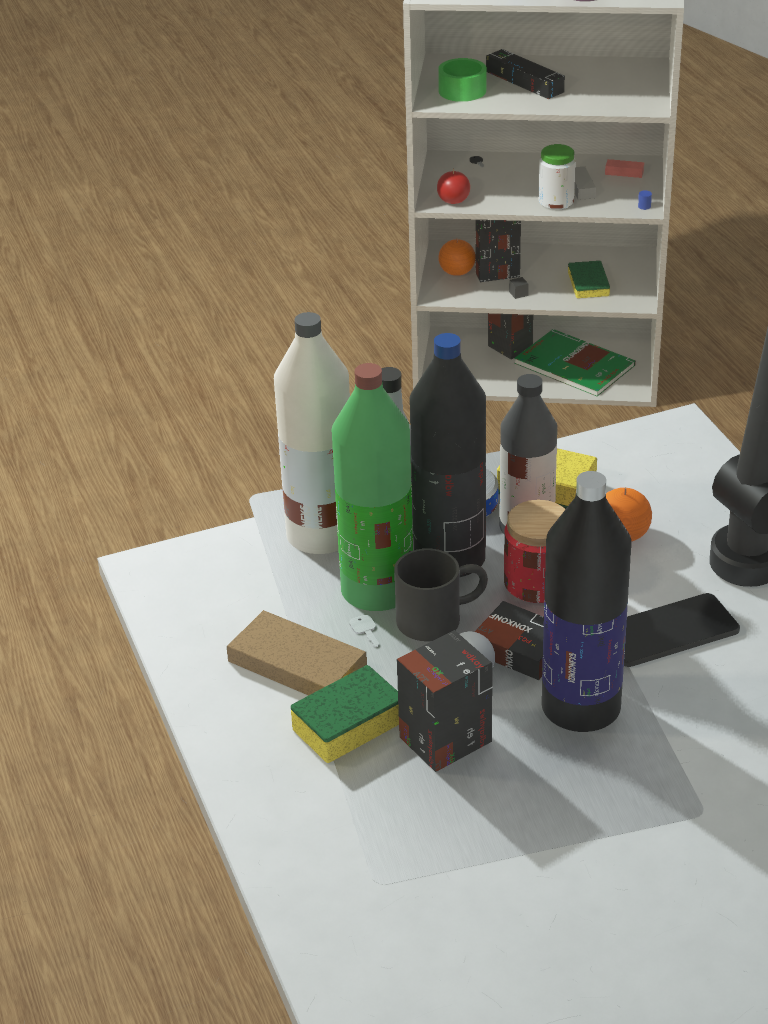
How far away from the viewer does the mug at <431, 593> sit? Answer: 2.14 m
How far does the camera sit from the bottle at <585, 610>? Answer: 1.95 m
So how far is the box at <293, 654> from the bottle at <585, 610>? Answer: 0.37 m
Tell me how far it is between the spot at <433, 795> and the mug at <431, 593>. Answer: 0.25 m
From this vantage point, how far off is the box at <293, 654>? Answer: 2.13 m
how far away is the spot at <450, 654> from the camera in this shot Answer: 1.99 m
